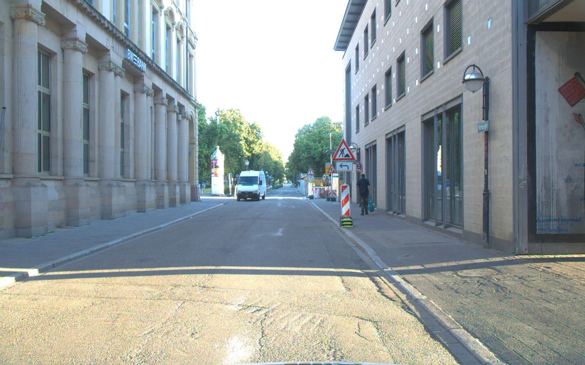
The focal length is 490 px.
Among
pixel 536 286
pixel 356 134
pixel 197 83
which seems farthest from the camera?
pixel 197 83

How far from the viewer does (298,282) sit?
308 inches

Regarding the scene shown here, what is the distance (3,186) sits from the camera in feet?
41.8

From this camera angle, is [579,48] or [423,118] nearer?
[579,48]

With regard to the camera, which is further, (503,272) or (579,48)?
(579,48)

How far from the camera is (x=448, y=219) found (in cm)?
1358

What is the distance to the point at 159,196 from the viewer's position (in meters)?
27.2

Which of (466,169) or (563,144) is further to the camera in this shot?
(466,169)

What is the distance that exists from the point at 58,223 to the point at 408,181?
1181cm

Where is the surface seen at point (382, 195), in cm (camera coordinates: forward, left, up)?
(2280, -396, -71)

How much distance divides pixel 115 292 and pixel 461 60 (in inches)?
376

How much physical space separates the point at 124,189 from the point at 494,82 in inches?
608

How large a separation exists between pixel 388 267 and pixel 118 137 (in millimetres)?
14542

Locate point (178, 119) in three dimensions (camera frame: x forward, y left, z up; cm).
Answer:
(3259, 789, 380)

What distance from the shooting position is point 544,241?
9.27m

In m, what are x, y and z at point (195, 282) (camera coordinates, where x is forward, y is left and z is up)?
(7.68, 1.59, -1.54)

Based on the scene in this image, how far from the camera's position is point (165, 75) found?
26967 mm

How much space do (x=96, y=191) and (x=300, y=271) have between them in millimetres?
12606

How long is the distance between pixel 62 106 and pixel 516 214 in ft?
46.1

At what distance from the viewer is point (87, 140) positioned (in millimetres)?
18906

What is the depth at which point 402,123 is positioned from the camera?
18704 millimetres

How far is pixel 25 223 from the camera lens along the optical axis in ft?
43.0

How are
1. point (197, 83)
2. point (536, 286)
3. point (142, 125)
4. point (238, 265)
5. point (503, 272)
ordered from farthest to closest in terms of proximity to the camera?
point (197, 83)
point (142, 125)
point (238, 265)
point (503, 272)
point (536, 286)
